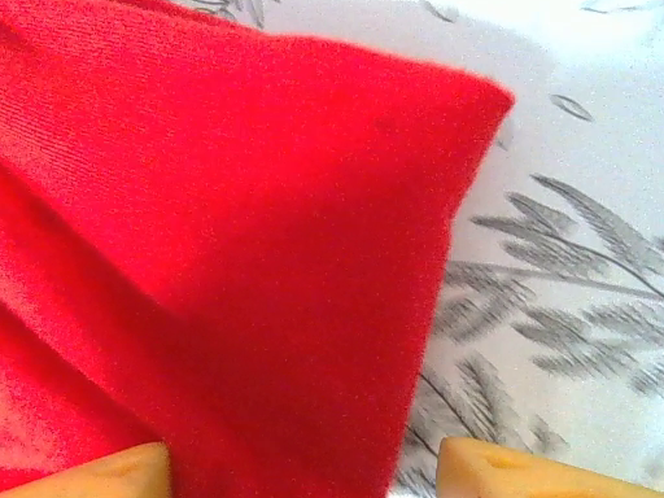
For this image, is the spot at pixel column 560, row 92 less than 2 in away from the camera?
no
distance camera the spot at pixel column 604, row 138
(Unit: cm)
9.6 cm
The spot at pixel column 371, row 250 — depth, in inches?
3.8 in
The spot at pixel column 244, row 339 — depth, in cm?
9.8 cm
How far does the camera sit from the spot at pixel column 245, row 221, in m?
0.097 m
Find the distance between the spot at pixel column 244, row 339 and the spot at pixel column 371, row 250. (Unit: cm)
3.0 cm
